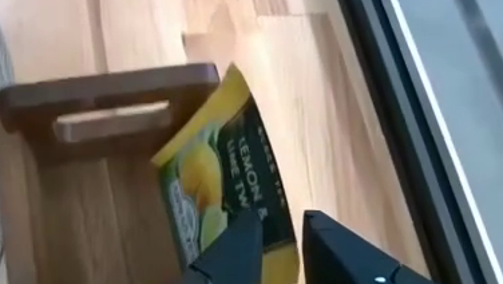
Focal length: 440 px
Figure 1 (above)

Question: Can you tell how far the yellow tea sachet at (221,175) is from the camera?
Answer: About 13.5 cm.

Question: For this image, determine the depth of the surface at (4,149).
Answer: About 13.7 cm.

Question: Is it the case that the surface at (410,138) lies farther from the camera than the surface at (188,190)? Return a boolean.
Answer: True

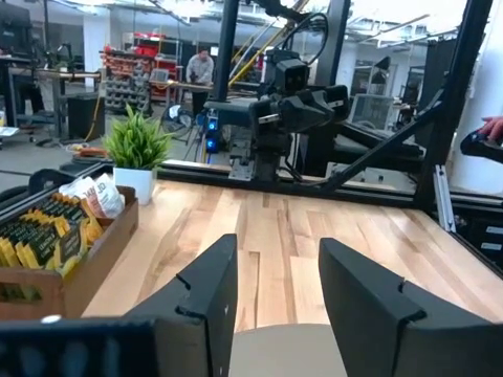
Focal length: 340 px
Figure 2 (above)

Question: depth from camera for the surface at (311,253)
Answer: About 41.5 cm.

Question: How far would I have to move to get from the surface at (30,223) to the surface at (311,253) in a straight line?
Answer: About 30.0 cm.

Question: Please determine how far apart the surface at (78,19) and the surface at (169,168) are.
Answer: About 392.6 cm.

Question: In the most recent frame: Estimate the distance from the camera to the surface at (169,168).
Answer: About 62.2 cm.

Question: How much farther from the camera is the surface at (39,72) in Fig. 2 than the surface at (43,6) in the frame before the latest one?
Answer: 317.3 cm.

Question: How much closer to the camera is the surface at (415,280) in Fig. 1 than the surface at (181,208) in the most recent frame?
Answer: 41.9 cm.

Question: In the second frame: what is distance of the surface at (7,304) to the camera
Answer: About 27.4 cm.

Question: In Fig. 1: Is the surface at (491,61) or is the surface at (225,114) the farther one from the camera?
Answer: The surface at (491,61).

